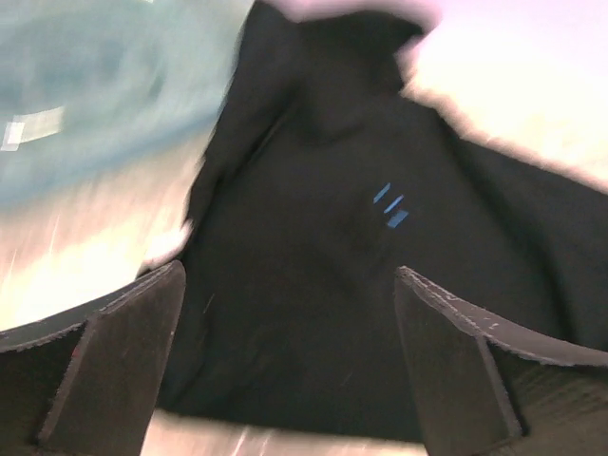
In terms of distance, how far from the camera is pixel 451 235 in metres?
0.425

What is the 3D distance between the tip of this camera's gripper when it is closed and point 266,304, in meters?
0.192

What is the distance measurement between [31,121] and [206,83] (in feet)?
0.529

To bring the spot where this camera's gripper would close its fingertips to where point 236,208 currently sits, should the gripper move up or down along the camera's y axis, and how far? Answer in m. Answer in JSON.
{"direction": "up", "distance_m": 0.038}

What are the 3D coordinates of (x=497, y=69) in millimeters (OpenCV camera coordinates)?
(268, -221, 507)

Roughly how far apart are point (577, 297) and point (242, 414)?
424 millimetres

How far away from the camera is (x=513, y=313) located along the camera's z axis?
0.420 meters

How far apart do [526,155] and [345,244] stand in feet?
1.064

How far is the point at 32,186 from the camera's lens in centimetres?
30.2

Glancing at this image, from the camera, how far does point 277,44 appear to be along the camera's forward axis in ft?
1.046

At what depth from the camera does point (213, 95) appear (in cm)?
38.3

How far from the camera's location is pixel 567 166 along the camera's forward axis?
535 millimetres

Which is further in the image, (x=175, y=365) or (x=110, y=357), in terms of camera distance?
(x=175, y=365)

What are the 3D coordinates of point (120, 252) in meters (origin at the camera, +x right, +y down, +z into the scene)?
(-0.153, 0.018, 0.309)

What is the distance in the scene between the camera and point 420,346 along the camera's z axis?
115 mm

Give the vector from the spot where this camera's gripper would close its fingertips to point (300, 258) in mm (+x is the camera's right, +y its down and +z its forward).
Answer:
(4, 10, 208)

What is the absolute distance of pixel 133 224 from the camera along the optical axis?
0.319 m

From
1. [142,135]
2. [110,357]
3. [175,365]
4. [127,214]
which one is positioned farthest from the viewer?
[142,135]

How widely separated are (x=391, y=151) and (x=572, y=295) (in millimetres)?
286

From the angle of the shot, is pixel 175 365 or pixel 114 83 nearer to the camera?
pixel 175 365

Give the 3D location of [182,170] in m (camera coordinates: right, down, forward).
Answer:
(-0.112, -0.056, 0.348)

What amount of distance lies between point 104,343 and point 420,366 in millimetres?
90

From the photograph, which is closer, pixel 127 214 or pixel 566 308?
pixel 127 214

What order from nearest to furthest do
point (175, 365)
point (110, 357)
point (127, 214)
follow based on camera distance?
point (110, 357) < point (175, 365) < point (127, 214)

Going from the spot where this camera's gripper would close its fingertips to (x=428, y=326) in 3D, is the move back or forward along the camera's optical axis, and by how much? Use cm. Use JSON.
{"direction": "back", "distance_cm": 4.2}

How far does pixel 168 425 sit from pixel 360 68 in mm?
411

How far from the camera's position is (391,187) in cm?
41.8
